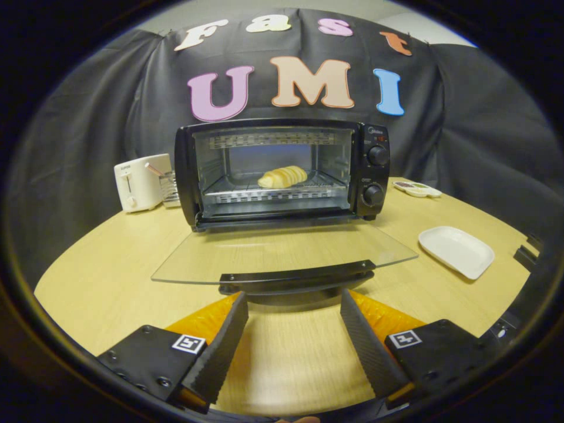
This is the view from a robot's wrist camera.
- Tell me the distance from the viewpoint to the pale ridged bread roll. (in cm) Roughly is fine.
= 33
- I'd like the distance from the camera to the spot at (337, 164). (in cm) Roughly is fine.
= 36
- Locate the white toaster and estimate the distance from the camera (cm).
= (141, 182), 42 centimetres
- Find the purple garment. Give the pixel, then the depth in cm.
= not in frame
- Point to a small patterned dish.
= (416, 188)
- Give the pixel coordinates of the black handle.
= (296, 276)
